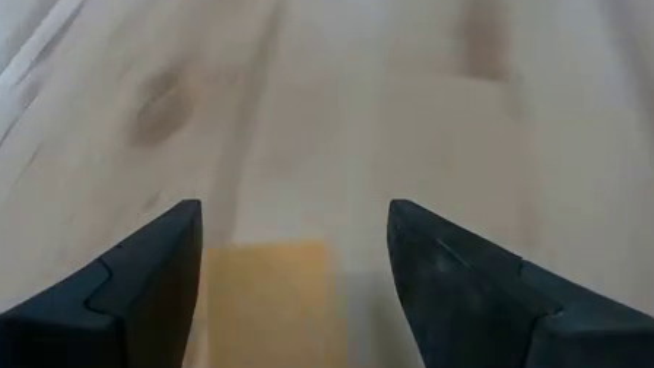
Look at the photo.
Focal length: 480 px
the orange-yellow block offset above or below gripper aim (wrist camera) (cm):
down 2
